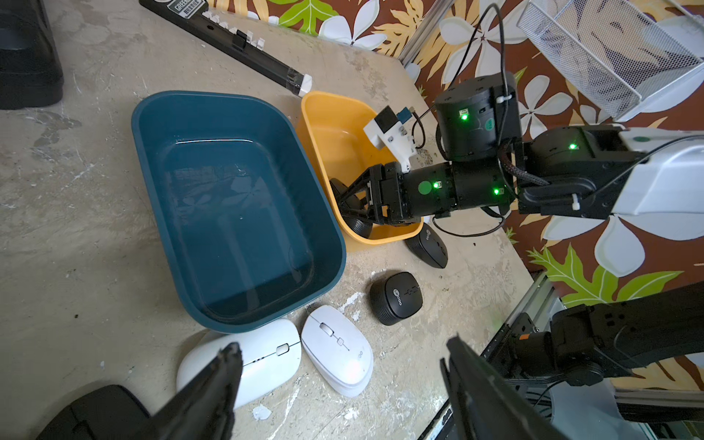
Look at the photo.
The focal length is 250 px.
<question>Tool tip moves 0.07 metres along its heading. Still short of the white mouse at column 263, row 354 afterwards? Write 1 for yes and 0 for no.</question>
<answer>1</answer>
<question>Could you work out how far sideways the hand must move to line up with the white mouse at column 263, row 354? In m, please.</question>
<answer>Maybe 0.081 metres to the left.</answer>
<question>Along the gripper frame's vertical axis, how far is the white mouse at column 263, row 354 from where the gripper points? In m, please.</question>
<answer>Move the gripper 0.124 metres down.</answer>
